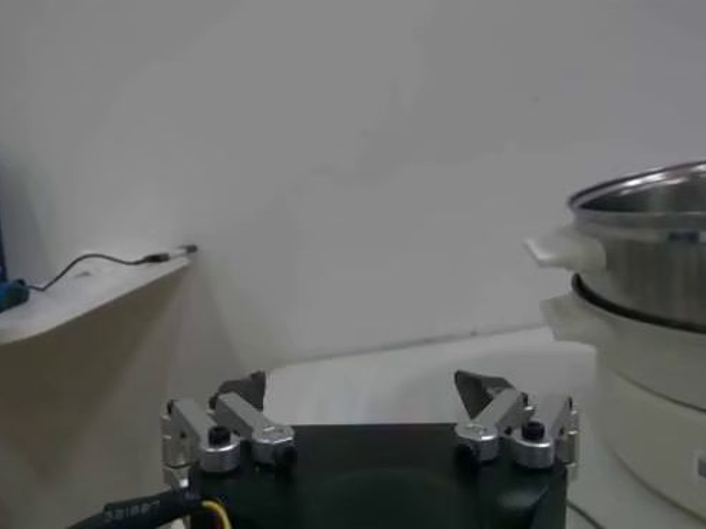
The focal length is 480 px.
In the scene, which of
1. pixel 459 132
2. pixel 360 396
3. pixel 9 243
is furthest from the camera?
pixel 9 243

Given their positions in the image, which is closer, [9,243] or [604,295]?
[604,295]

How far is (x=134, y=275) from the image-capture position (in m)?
0.641

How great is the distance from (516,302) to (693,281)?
1.491 ft

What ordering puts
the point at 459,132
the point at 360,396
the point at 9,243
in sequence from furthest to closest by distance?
the point at 9,243
the point at 459,132
the point at 360,396

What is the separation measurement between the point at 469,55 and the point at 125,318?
68.4 centimetres

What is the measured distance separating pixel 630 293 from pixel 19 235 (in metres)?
0.885

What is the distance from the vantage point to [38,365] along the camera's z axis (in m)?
0.833

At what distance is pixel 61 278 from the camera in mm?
725

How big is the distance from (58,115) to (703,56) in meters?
0.928

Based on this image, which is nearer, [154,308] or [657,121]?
[657,121]

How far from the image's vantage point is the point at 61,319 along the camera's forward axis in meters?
0.468

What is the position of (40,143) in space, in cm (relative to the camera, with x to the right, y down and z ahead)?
(-50.6, -19.7, 74.4)

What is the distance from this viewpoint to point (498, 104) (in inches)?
26.61

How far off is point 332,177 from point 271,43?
0.210 metres

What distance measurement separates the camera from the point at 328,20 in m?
0.672

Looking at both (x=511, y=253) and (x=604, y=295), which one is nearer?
(x=604, y=295)

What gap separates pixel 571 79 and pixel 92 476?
1.056 m

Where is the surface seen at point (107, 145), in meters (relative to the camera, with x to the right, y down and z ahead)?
(-0.391, -0.188, 0.736)

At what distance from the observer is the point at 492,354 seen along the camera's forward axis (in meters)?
0.673

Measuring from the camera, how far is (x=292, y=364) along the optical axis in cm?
78.3

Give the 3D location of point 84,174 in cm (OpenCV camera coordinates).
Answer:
(-43.7, -14.5, 74.9)

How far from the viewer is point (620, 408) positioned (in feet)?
1.195
